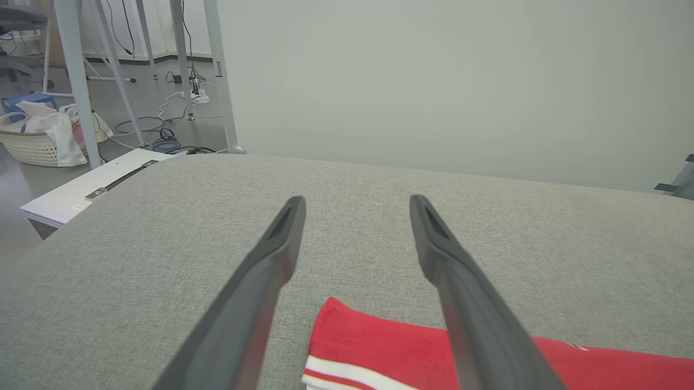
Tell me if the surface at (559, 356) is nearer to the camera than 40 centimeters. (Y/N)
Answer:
Y
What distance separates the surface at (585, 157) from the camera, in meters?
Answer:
0.632 meters
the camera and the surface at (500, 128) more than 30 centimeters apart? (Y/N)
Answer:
Y
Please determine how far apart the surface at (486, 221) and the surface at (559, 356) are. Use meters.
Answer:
0.159 meters
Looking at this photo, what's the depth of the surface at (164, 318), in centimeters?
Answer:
20.6 centimeters
